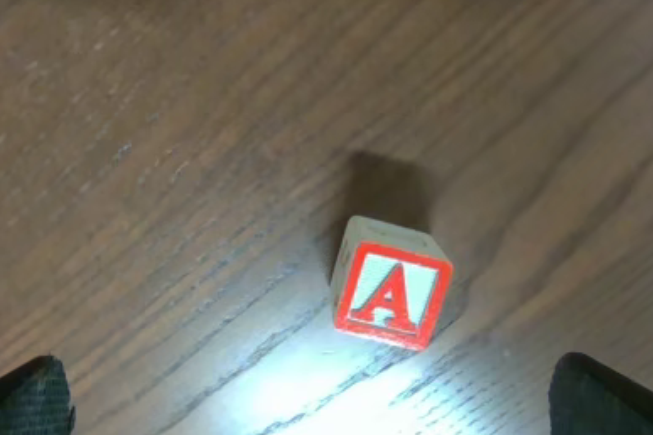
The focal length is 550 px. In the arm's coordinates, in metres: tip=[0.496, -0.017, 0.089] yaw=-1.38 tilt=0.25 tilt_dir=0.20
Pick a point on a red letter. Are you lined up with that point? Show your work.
Red letter: pixel (387, 299)
Where the gripper would land: (303, 246)
Offset right in the image ≈ 0.025 m
Offset up in the image ≈ -0.008 m
Image right, in the arm's axes = (cos(yaw), sin(yaw)) = (cos(-1.38), sin(-1.38)) = (0.190, -0.982)
Image up, in the arm's axes = (-sin(yaw), cos(yaw)) = (0.982, 0.190)
Move = offset right × image right + offset up × image up = 0.025 × (0.190, -0.982) + (-0.008) × (0.982, 0.190) = (-0.003, -0.026) m
Target = tip + move = (0.496, -0.017) + (-0.003, -0.026) = (0.493, -0.043) m
Length of the move = √((-0.003)² + (-0.026)²) = 0.026 m
Lined up (within 0.02 m)? 0.026 ≥ 0.02, so no
